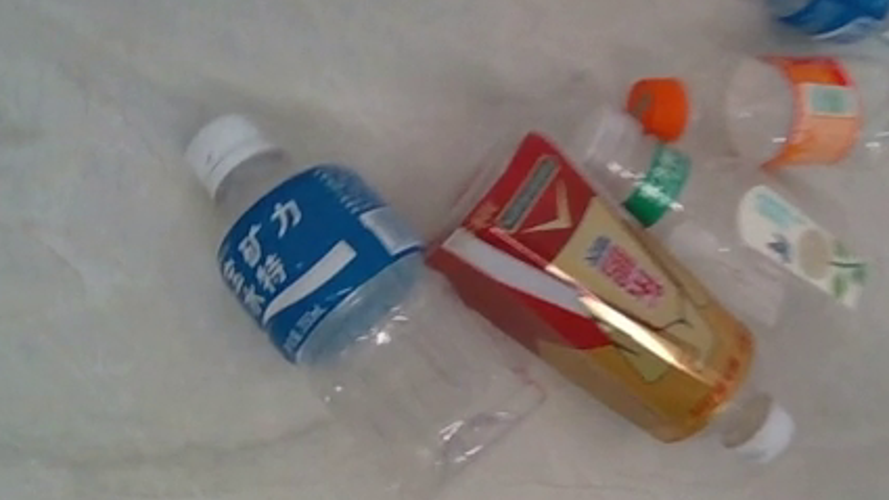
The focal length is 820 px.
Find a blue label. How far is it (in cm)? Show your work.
Location: (318, 235)
Edge pixels: (243, 306), (376, 195)
Size in pixels = √((376 - 243)² + (306 - 195)²) = 173 px
True size ≈ 6.1 cm
Distance = focal length · true size / size in pixels = 820 · 6.1 / 173 = 28.9 cm
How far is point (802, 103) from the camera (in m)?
0.399
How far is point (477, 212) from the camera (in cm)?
30.6
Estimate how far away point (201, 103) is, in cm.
33.0
